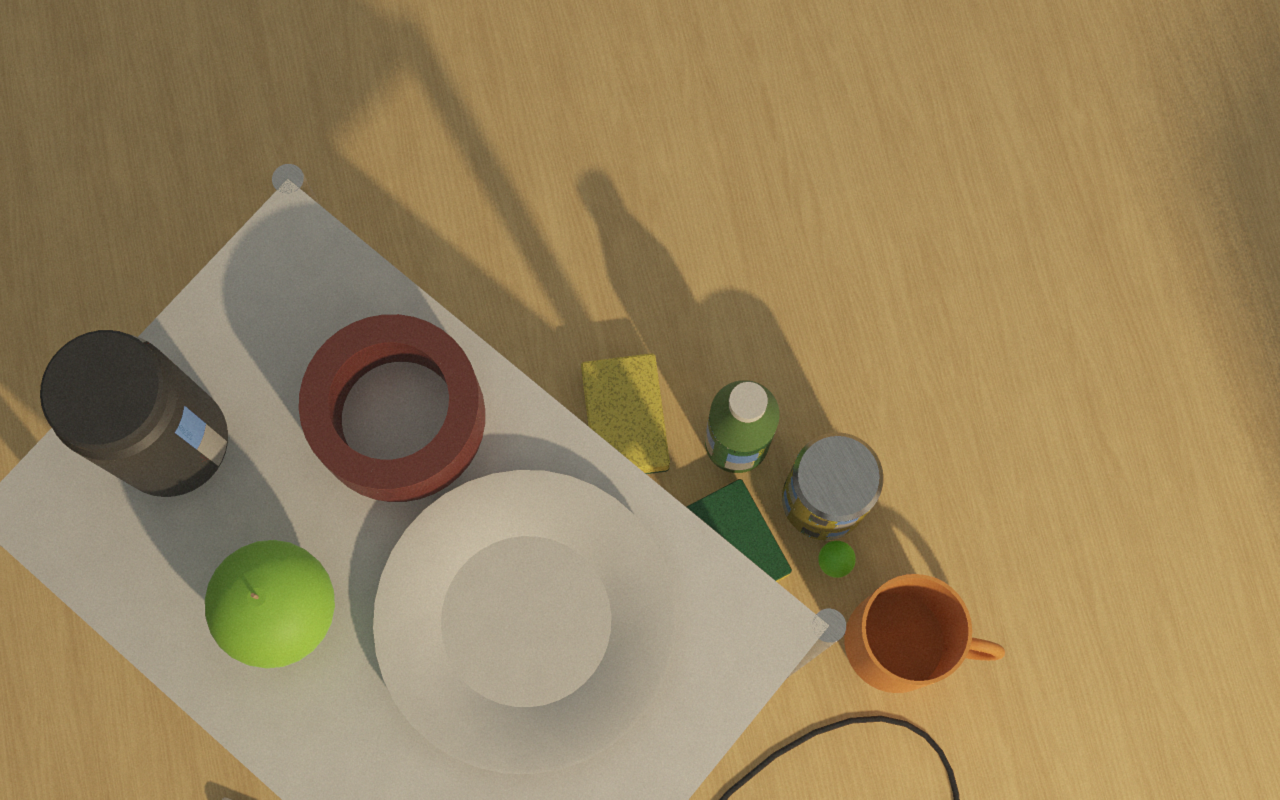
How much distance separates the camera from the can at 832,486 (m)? Its depth is about 1.31 m.
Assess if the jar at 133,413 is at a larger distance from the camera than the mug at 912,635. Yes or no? No.
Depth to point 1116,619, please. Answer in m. Its depth is about 1.39 m.
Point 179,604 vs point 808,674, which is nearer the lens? Point 179,604, it seems.
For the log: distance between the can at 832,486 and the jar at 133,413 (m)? The distance is about 0.60 m.
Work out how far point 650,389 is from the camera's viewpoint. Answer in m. It's 1.41 m away.
